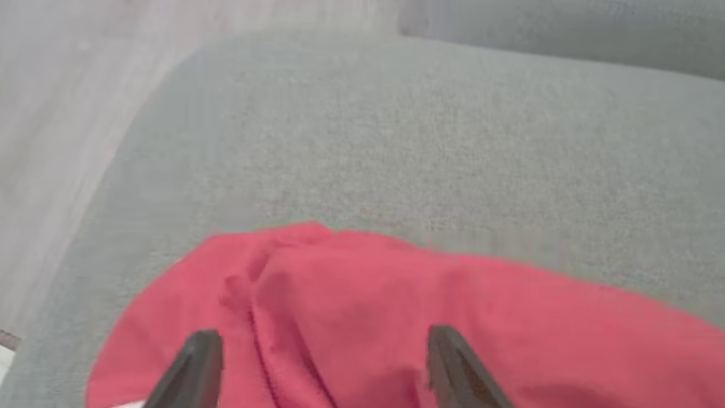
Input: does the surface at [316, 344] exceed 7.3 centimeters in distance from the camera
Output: yes
